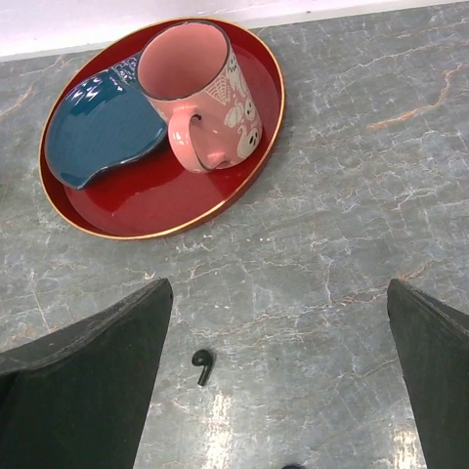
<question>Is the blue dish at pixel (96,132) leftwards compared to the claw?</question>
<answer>Yes.</answer>
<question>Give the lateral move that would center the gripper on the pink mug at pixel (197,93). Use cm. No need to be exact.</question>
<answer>Left: 6 centimeters.</answer>
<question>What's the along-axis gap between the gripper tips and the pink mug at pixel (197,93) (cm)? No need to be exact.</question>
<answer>20 centimeters.</answer>
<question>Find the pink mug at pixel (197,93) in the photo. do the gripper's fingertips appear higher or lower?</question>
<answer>Lower.</answer>
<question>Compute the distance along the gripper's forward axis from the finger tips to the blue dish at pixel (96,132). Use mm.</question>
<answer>305 millimeters.</answer>
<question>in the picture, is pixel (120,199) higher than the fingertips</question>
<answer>Yes.</answer>
